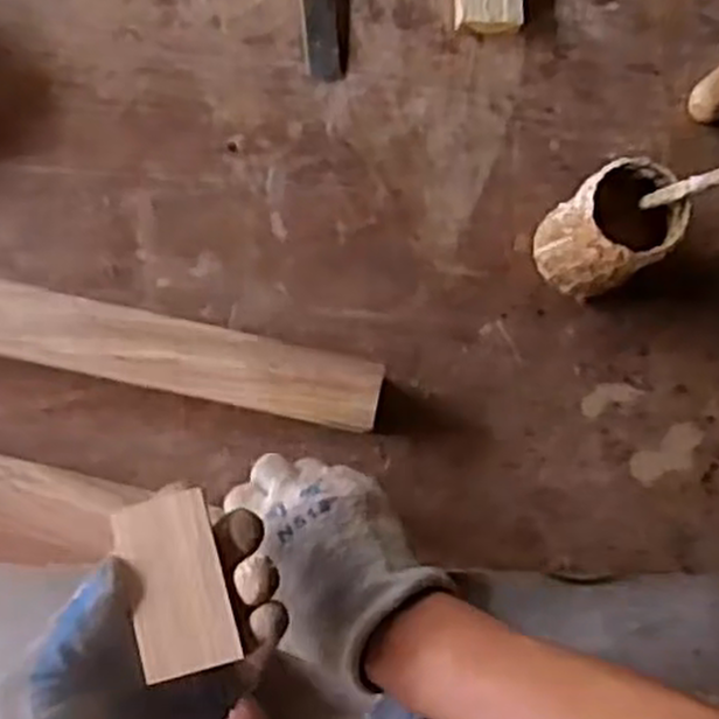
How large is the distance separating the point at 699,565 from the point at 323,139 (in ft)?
1.271

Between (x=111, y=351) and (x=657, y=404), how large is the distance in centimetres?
37.1

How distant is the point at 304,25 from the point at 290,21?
0.39 inches

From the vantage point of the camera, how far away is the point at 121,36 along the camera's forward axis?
2.074 ft

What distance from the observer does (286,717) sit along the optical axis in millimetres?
1251

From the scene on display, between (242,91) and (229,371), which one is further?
(242,91)

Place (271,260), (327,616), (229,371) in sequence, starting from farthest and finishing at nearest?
(271,260), (229,371), (327,616)

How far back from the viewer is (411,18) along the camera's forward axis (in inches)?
26.35

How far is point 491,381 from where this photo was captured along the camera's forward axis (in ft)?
2.107

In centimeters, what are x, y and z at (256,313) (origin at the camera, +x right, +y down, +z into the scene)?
(-7.0, -3.1, 62.1)

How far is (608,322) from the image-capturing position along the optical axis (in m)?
0.657

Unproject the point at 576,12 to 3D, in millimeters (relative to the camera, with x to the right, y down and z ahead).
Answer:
(153, -247, 694)

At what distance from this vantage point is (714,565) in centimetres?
64.0

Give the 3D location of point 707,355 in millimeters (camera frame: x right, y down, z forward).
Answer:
(242, -2, 668)

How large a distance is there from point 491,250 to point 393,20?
175mm

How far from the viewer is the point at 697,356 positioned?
0.666 metres

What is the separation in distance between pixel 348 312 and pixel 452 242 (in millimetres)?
89

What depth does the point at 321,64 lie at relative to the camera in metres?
0.651

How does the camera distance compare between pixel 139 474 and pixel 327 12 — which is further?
pixel 327 12

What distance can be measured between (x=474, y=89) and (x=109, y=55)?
253 millimetres

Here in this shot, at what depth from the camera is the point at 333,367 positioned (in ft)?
1.903

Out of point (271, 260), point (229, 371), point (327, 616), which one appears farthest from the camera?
point (271, 260)
